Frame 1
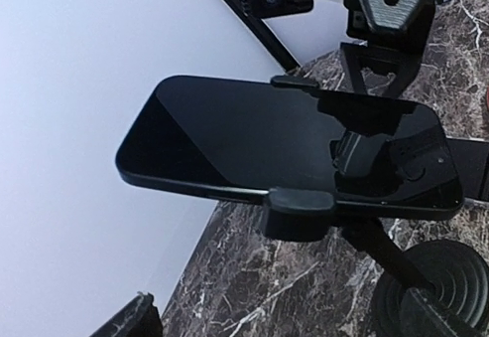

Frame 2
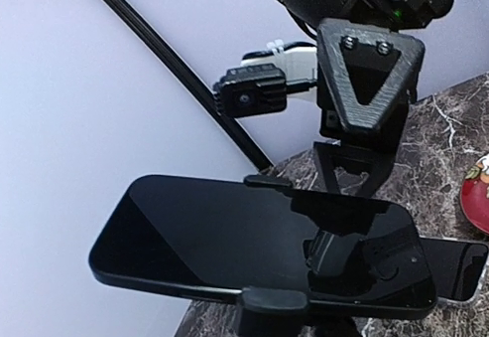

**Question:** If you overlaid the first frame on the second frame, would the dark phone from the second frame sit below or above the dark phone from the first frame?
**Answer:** below

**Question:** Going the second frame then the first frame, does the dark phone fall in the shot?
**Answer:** no

